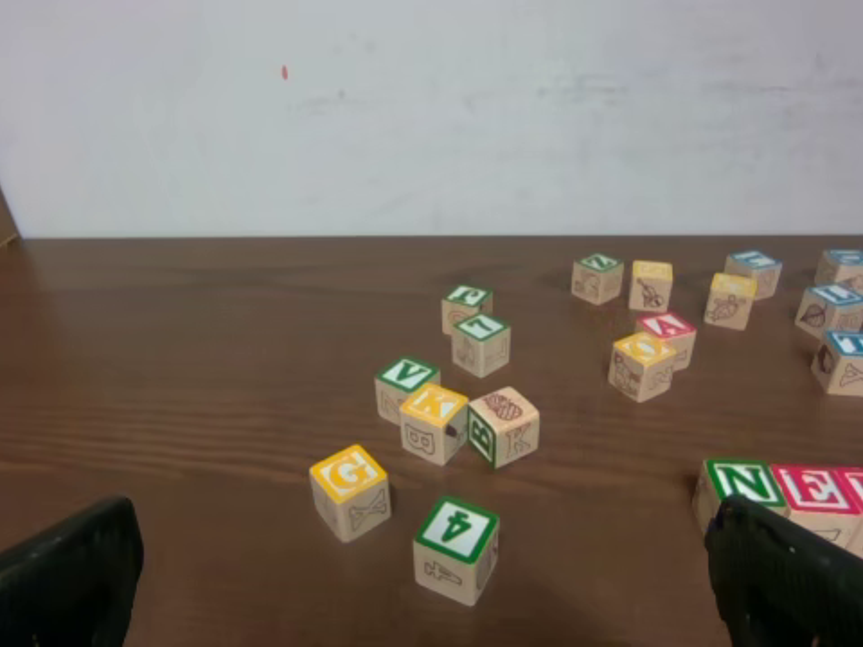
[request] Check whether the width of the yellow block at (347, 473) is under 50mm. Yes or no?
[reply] Yes.
